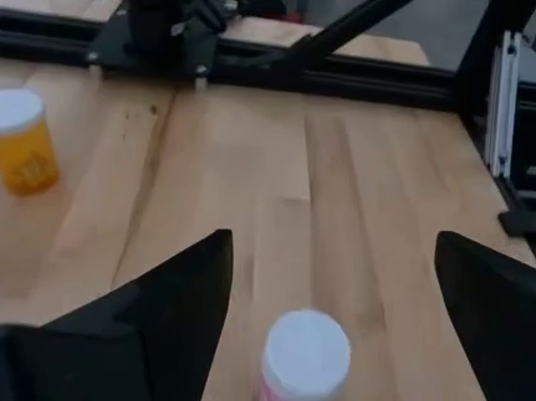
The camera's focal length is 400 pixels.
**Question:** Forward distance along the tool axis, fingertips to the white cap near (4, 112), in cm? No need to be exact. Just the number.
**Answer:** 17

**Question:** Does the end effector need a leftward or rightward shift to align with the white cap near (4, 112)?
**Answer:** left

